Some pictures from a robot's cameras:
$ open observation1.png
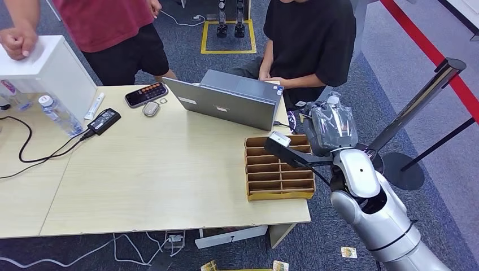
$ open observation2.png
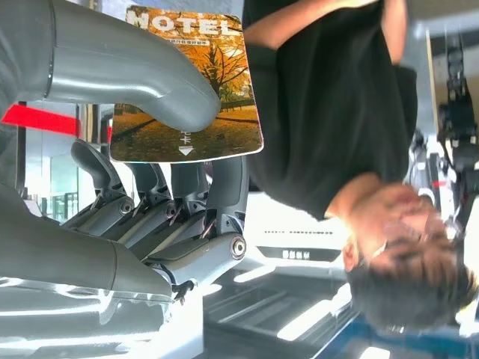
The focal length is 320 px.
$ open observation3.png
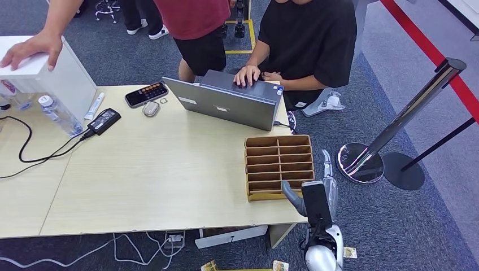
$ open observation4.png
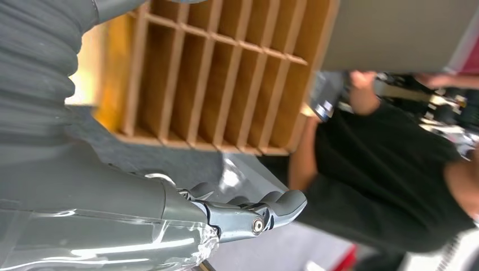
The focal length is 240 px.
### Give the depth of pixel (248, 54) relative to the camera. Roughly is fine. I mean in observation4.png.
21 centimetres

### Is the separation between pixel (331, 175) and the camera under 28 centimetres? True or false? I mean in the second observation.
False

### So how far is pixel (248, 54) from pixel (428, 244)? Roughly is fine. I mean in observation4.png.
54 centimetres

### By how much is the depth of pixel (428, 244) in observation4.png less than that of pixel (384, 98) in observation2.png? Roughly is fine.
11 centimetres

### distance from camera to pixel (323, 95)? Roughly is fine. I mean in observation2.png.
58 centimetres

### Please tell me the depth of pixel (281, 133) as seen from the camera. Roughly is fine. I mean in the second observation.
58 centimetres

